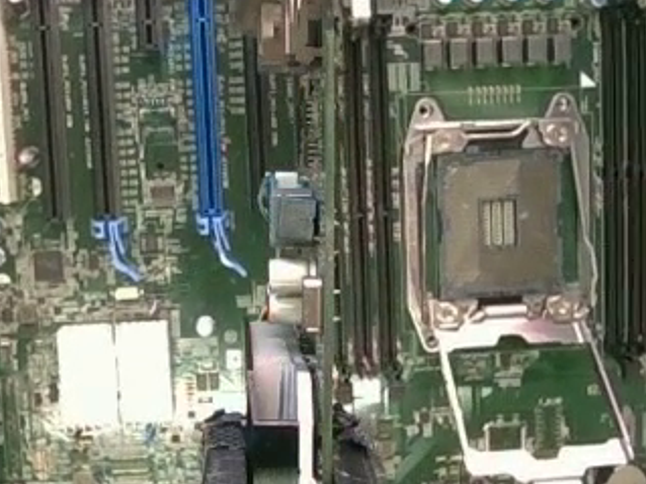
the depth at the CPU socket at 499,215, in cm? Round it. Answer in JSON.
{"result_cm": 33}
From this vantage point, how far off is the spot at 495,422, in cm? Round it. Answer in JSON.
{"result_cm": 34}
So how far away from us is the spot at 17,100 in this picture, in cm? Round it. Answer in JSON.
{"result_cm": 30}
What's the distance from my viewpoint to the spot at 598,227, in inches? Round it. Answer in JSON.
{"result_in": 13}
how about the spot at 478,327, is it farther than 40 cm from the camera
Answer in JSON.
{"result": false}
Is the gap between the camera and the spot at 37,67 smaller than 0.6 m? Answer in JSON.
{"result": true}
